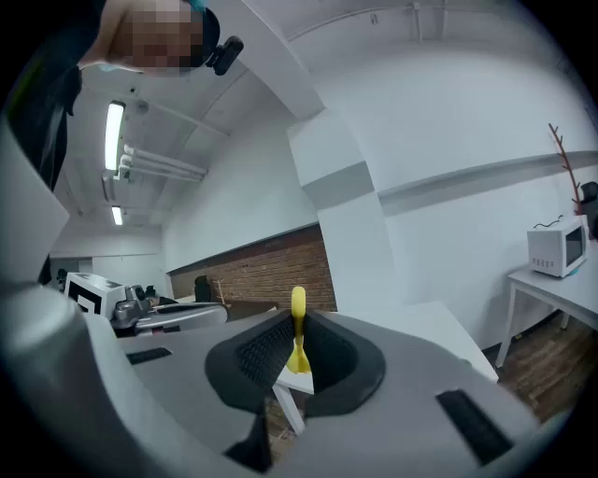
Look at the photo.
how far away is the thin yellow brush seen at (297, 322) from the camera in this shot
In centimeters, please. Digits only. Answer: 9.6
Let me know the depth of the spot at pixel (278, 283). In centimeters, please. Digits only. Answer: 136.9
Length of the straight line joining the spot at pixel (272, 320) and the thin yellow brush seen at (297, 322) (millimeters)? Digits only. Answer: 20
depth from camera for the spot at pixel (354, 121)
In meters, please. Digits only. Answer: 0.816
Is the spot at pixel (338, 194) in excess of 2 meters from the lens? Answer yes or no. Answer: no
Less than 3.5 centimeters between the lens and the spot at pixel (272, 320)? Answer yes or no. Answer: no
